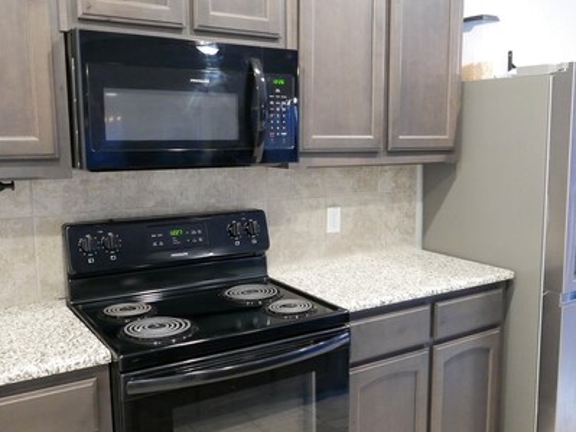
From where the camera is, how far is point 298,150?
84.8 inches

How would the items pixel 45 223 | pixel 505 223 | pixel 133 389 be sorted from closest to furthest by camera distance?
1. pixel 133 389
2. pixel 45 223
3. pixel 505 223

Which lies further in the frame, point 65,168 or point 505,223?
point 505,223

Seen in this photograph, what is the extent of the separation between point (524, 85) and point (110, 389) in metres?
1.83

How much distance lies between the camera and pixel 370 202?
2.81m

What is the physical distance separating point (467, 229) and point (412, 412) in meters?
0.87

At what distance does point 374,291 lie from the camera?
2.20 metres

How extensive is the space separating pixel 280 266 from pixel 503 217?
95 centimetres

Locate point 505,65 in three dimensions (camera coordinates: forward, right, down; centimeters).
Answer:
(310, 112, -77)

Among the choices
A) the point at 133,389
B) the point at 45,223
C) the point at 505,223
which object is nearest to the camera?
the point at 133,389

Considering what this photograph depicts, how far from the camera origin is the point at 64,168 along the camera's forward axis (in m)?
1.83

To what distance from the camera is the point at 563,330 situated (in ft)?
7.73

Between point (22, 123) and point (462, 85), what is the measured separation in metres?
1.73

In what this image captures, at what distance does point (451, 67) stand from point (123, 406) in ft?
5.94

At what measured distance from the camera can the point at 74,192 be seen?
7.03 feet

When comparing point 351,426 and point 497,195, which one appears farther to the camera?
point 497,195

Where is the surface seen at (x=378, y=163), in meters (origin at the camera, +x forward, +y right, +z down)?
(2.43, 0.36, -0.21)

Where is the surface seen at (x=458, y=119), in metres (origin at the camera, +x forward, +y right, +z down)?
(2.62, 0.74, -0.42)

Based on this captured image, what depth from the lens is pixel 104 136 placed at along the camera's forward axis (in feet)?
5.89

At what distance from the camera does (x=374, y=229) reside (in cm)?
283

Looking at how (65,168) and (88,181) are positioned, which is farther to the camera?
(88,181)

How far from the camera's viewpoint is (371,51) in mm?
2316

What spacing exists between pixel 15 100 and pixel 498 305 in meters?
1.88
